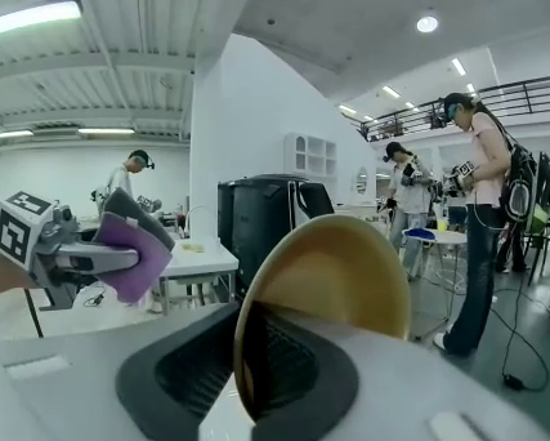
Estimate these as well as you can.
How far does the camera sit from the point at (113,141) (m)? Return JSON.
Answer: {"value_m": 3.29}
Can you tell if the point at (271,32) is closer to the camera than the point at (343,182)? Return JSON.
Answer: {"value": false}
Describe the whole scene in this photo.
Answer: A wide-angle view shows a bright, white-walled indoor workspace with ceiling lights and an upper railing. In the foreground, dark gripper jaws hold a round tan dish, while another device with black-and-white markers holds a piece of cloth on the left. Several people wearing headgear stand near tables in the background.
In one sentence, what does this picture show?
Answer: Two gripping devices handle a tan dish and a cloth in a bright room where people with headgear work near tables.
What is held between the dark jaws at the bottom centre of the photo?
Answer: A round, tan bowl-like dish
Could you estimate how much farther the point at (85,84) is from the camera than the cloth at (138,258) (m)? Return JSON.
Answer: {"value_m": 1.46}
